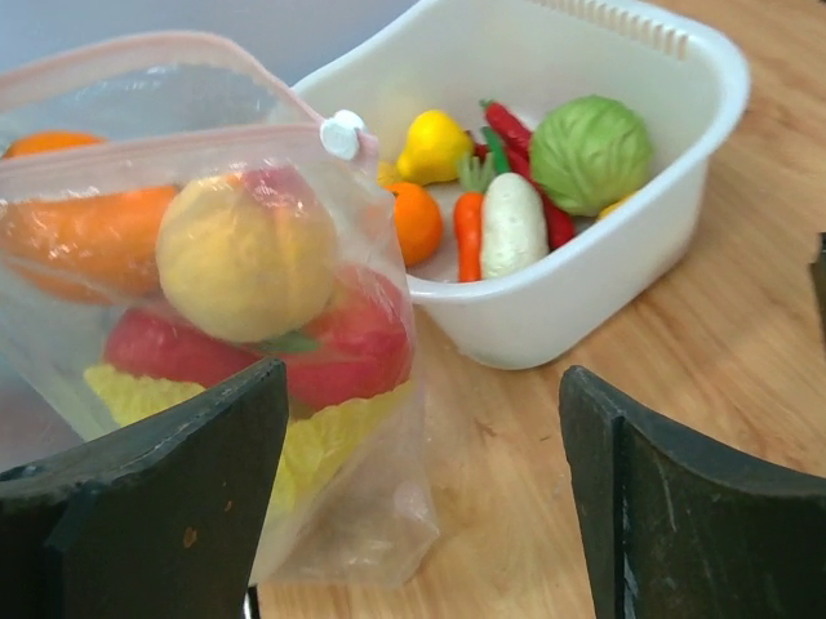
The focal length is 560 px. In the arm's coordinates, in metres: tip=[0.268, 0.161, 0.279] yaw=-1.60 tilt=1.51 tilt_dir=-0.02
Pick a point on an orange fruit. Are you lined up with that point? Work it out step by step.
Orange fruit: pixel (417, 218)
Where the gripper would land, going straight down: (548, 570)
Gap right in the image ~ -0.077 m
Gap up in the image ~ 0.279 m
Image right, in the arm's axes = (cos(yaw), sin(yaw)) = (cos(-1.60), sin(-1.60)) = (-0.029, -1.000)
Image up, in the arm's axes = (-sin(yaw), cos(yaw)) = (1.000, -0.029)
Move = gap right * image right + gap up * image up = -0.077 * (-0.029, -1.000) + 0.279 * (1.000, -0.029) = (0.281, 0.069) m
New position = tip + move = (0.268, 0.161) + (0.281, 0.069) = (0.549, 0.230) m
Length of the move = sqrt(0.281**2 + 0.069**2) = 0.289 m
Lined up (within 0.02 m)? 0.289 >= 0.02, so no
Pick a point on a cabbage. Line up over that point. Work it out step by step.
Cabbage: pixel (589, 142)
Where the gripper would land, going straight down: (548, 570)
Gap right in the image ~ 0.075 m
Gap up in the image ~ 0.281 m
Image right, in the arm's axes = (cos(yaw), sin(yaw)) = (cos(-1.60), sin(-1.60)) = (-0.029, -1.000)
Image up, in the arm's axes = (-sin(yaw), cos(yaw)) = (1.000, -0.029)
Move = gap right * image right + gap up * image up = 0.075 * (-0.029, -1.000) + 0.281 * (1.000, -0.029) = (0.279, -0.083) m
New position = tip + move = (0.268, 0.161) + (0.279, -0.083) = (0.547, 0.078) m
Length of the move = sqrt(0.279**2 + (-0.083)**2) = 0.291 m
Already lined up (within 0.02 m)? 0.291 >= 0.02, so no
